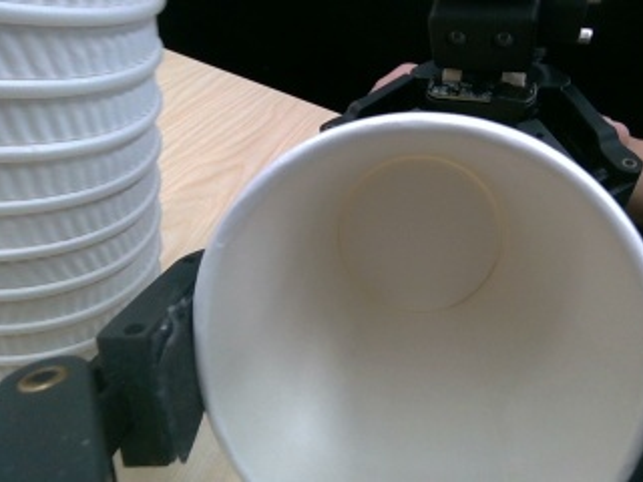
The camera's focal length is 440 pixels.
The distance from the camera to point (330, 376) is 4.1 in.
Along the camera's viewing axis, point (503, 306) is 4.3 in out.
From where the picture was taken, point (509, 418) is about 3.5 in away.
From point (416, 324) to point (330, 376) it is 1.5 in.
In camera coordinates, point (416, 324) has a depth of 5.1 in.
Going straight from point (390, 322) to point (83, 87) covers 3.9 in.
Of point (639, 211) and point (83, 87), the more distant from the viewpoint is point (639, 211).
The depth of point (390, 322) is 5.2 in.
